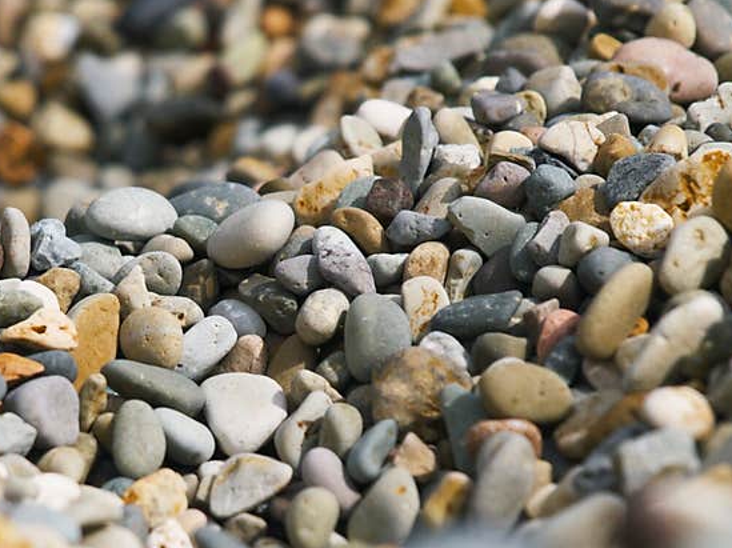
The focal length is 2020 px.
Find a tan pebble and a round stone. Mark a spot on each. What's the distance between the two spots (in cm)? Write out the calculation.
Tan pebble: pixel (414, 391), depth ~ 43.1 cm
Round stone: pixel (615, 311), depth ~ 42.2 cm
Offset in the image plane ~ 4.5 cm
Depth offset = 43.1 - 42.2 = 0.9 cm
Distance = sqrt(offset in the image plane**2 + depth offset**2) = sqrt(4.5**2 + 0.9**2) = 4.6 cm
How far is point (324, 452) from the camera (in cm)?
42.9
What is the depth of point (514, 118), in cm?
49.1
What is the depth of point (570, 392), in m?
0.421
